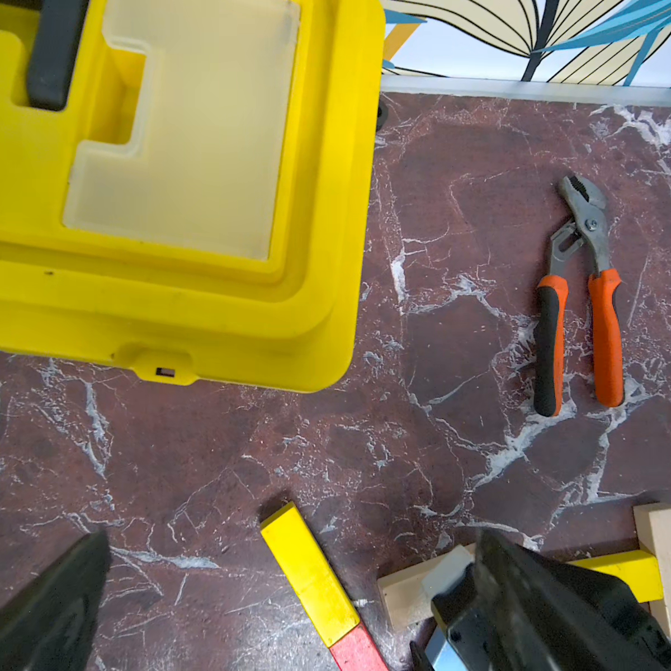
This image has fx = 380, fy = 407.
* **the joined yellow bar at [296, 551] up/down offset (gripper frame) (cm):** down 17
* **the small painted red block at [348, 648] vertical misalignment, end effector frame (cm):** down 22
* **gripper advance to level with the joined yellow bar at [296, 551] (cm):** 12
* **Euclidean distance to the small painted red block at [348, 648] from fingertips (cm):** 24
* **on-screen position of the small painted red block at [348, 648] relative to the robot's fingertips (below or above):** below
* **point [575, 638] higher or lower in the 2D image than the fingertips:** lower
